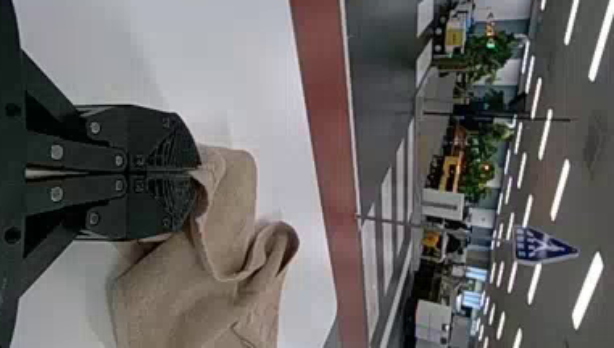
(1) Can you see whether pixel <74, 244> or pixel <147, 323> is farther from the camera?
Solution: pixel <147, 323>
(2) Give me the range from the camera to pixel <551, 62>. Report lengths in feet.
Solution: 25.5
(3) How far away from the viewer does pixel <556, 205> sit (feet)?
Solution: 19.5
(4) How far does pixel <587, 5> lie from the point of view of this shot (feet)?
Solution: 19.0
